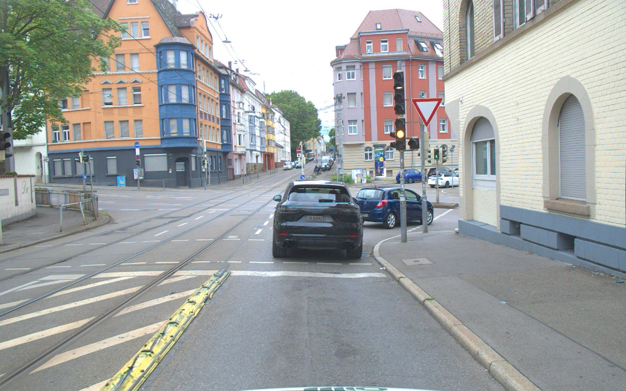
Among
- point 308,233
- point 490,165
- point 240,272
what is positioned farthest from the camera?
point 490,165

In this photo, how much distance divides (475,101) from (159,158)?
47.4m

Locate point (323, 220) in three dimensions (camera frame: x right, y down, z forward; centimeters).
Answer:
(11, 54, 1061)

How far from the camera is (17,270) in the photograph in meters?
10.7

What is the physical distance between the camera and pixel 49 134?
59026mm

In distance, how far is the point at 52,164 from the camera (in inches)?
2326

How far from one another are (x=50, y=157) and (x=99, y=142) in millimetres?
5952

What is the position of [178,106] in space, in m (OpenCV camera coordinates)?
(-14.50, -8.54, 54.68)

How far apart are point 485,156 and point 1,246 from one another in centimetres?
1361

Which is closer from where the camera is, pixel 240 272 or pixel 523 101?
pixel 240 272

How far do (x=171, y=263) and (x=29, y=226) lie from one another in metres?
13.6

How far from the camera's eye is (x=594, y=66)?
8.08 metres

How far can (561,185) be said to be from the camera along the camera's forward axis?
9.59 meters

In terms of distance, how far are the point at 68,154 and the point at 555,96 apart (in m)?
58.1

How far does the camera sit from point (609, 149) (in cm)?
778

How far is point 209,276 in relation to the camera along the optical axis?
9.20 meters

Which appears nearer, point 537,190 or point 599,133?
point 599,133

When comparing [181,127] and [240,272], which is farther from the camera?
[181,127]

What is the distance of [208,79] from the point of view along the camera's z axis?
6662 centimetres

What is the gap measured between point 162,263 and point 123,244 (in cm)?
444

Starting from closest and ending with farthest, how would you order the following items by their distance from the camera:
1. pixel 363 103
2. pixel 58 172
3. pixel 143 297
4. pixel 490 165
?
pixel 143 297 → pixel 490 165 → pixel 58 172 → pixel 363 103

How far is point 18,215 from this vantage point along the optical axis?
22.8m

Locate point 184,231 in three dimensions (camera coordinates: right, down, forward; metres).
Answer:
(-4.46, 1.24, 17.59)
